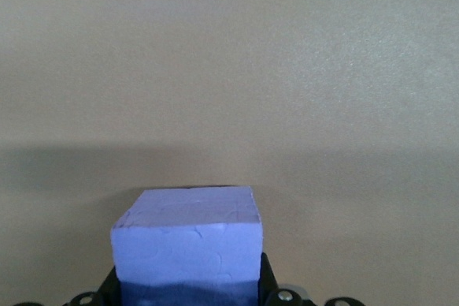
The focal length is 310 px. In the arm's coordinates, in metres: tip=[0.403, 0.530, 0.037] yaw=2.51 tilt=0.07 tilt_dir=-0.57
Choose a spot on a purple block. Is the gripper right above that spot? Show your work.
Purple block: pixel (186, 244)
Going straight down, the gripper lands at: (194, 264)
Error right in the image ≈ 0.001 m
Error up in the image ≈ 0.024 m
Image right, in the arm's axes = (cos(yaw), sin(yaw)) = (cos(2.51), sin(2.51)) = (-0.807, 0.590)
Image up, in the arm's axes = (-sin(yaw), cos(yaw)) = (-0.590, -0.807)
Move = error right × image right + error up × image up = 0.001 × (-0.807, 0.590) + 0.024 × (-0.590, -0.807) = (-0.015, -0.019) m
Target = tip + move = (0.403, 0.530) + (-0.015, -0.019) = (0.388, 0.511) m
Distance to move = √((-0.015)² + (-0.019)²) = 0.024 m
Lined up (within 0.02 m)? 0.024 ≥ 0.02, so no
